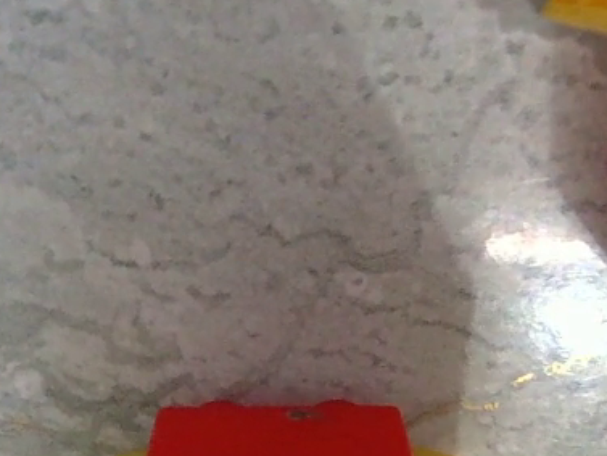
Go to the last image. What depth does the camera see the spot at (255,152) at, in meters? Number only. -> 0.074
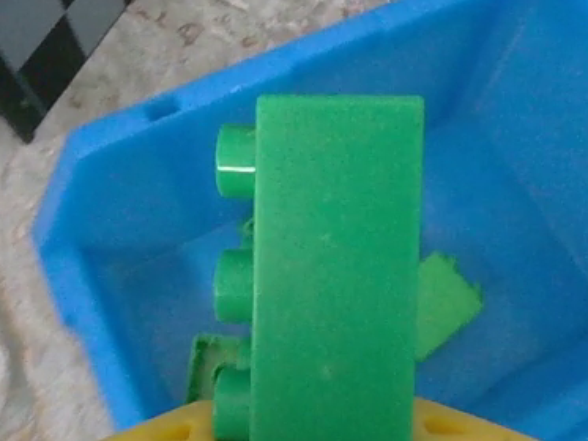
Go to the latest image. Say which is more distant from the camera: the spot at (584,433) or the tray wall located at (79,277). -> tray wall located at (79,277)
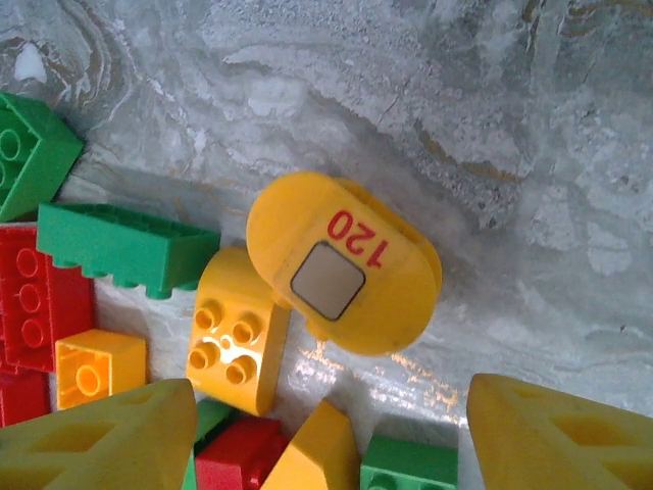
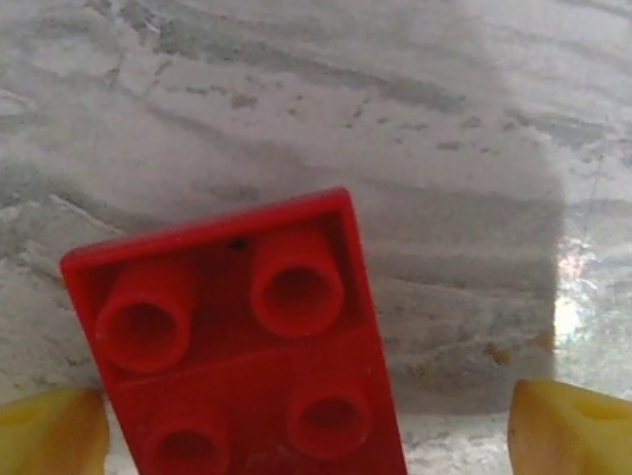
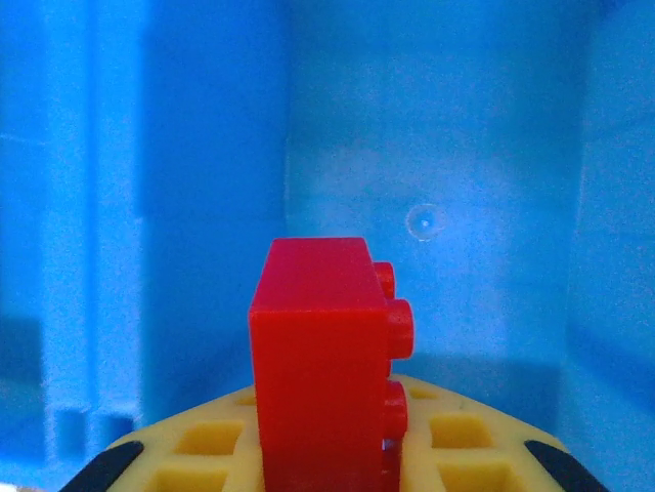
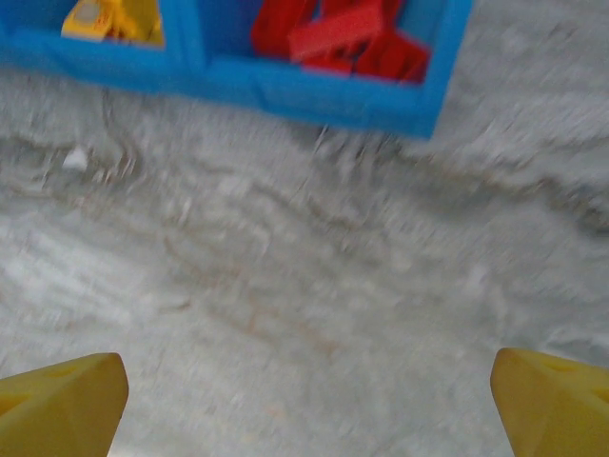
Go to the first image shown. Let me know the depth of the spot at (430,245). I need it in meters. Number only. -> 0.079
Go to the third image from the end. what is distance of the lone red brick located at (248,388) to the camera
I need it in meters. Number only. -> 0.077
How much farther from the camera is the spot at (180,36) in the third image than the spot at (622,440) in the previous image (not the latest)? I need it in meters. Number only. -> 0.033
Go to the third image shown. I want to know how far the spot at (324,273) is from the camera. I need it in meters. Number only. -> 0.118
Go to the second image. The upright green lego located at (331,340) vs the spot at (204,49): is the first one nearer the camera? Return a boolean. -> True
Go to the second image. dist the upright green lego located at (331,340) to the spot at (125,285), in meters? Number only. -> 0.238
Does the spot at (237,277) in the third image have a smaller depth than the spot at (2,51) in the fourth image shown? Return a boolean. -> False
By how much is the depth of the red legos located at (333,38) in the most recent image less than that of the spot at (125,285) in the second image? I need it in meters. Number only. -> 0.049
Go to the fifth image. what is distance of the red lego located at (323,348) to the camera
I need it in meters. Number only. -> 0.057
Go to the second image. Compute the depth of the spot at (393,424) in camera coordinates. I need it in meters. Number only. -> 0.072
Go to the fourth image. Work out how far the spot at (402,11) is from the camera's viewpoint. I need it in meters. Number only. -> 0.076
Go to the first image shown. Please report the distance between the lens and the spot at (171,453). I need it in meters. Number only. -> 0.075
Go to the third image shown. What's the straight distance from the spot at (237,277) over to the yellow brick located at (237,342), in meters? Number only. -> 0.023
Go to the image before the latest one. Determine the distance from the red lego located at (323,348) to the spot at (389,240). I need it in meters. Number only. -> 0.126
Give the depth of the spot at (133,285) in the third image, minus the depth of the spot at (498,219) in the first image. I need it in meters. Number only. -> 0.071
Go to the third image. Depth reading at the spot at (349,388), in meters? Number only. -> 0.153
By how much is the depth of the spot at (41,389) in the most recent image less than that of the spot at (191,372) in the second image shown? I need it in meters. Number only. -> 0.188
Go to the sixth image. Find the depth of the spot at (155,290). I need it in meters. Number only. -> 0.250
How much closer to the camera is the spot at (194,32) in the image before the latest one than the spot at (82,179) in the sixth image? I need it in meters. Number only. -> 0.187
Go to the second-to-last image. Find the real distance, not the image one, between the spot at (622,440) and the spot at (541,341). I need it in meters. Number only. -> 0.048
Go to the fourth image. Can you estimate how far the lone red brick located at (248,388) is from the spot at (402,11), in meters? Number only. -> 0.050
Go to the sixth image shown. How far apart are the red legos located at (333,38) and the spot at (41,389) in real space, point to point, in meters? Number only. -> 0.244
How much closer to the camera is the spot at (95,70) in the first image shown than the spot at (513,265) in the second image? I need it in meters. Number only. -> 0.233
